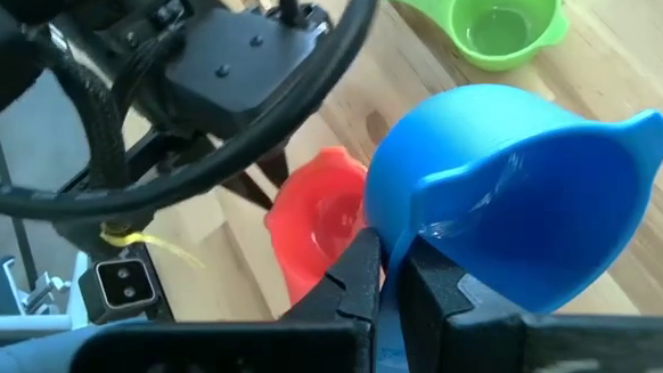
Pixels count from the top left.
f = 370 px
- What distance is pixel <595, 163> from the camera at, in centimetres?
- roughly 10.3 centimetres
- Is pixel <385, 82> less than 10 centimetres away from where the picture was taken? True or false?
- false
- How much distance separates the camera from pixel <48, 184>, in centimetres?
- roughly 181.3 centimetres
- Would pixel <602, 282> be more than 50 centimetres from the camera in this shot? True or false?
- false
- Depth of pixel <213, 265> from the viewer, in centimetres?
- roughly 33.5 centimetres
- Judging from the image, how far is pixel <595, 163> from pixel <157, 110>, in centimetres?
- roughly 17.2 centimetres
